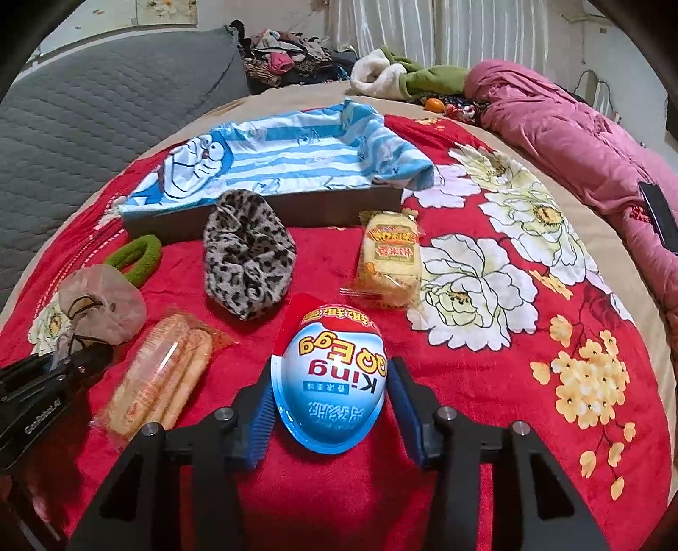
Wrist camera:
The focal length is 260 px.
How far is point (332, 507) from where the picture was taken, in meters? 0.087 m
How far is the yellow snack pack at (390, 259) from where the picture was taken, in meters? 0.162 m
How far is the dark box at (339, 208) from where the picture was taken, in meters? 0.218 m
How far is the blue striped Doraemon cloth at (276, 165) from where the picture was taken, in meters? 0.312 m
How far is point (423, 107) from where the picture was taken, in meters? 0.669 m
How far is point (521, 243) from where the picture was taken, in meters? 0.192 m
